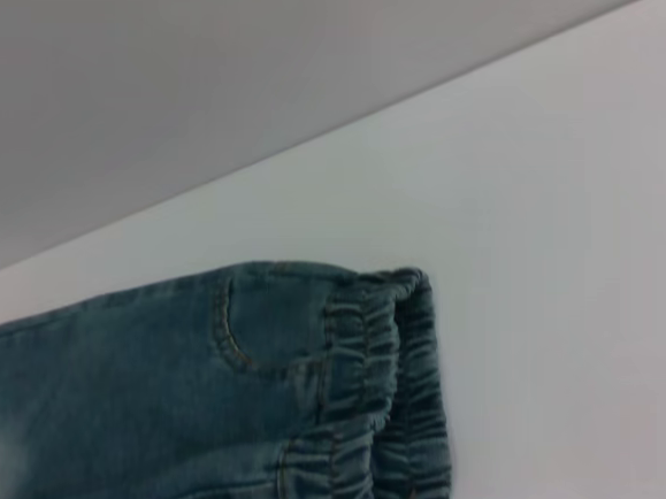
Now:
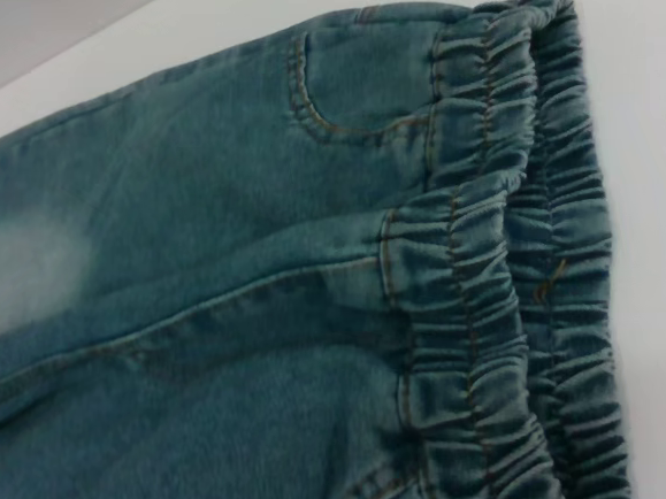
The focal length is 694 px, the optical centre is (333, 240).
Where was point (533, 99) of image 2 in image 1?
[396, 355]
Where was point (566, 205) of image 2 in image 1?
[418, 441]
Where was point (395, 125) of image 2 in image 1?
[296, 364]
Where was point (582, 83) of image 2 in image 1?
[433, 341]
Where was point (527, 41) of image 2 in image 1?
[392, 312]
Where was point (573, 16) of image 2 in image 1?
[428, 288]
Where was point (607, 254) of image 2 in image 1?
[447, 484]
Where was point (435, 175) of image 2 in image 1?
[325, 410]
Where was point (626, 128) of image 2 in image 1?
[463, 381]
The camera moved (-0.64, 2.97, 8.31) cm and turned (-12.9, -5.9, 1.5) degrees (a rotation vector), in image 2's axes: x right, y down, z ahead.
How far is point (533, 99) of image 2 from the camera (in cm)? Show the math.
Match in image 1: (396, 355)
Lens distortion: small
With the camera's turn undone = (396, 355) rotated by (12.9, 5.9, -1.5) degrees = (469, 195)
Disparity in y = 195 − 99 = 96 px
Pixels from centre = 195 − 240 = -45 px
Depth = (focal length × move down − pixels from centre × move ahead) ÷ disparity = (694 × 2.97 − (-45) × 8.31) ÷ 96 = (2061.18 − (-373.95)) ÷ 96 = 2435.13 ÷ 96 = 25.4 cm
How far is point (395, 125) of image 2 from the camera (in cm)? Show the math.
Match in image 1: (296, 364)
Lens distortion: small
With the camera's turn undone = (296, 364) rotated by (12.9, 5.9, -1.5) degrees = (369, 206)
Disparity in y = 206 − 125 = 81 px
Pixels from centre = 206 − 240 = -34 px
Depth = (focal length × move down − pixels from centre × move ahead) ÷ disparity = (694 × 2.97 − (-34) × 8.31) ÷ 81 = (2061.18 − (-282.54)) ÷ 81 = 2343.72 ÷ 81 = 28.9 cm
